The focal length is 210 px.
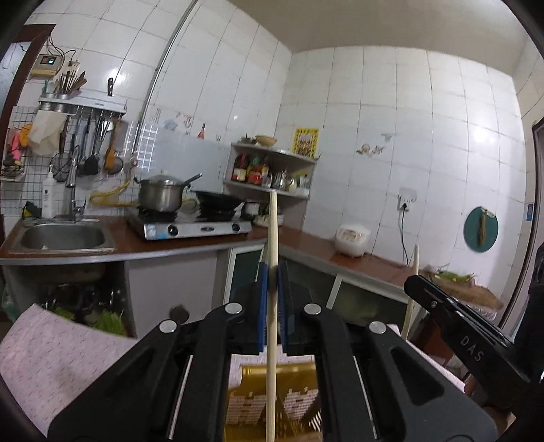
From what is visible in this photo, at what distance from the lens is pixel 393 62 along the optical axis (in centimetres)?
131.7

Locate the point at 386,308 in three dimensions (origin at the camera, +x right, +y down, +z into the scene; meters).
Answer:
(0.637, 0.511, 0.962)

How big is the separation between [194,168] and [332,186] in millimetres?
1135

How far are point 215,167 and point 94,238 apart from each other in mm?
1128

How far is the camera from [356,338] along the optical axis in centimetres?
6.6

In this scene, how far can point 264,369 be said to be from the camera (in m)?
0.190

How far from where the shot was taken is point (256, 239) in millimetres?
1345

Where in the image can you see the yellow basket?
(299, 405)

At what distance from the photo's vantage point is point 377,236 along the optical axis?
1512 millimetres

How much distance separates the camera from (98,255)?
1.861 feet

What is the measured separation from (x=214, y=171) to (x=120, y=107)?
92.7cm

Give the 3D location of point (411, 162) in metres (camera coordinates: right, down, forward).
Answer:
(1.091, -0.425, 1.335)

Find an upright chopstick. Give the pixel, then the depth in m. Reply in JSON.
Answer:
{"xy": [271, 340], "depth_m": 0.098}

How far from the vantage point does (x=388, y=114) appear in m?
1.418

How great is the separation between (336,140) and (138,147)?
5.133 ft

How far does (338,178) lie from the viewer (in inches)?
67.31

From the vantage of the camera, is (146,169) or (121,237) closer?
(121,237)

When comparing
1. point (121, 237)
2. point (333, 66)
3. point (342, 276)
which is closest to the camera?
point (121, 237)

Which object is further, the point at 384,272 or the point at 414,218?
the point at 414,218
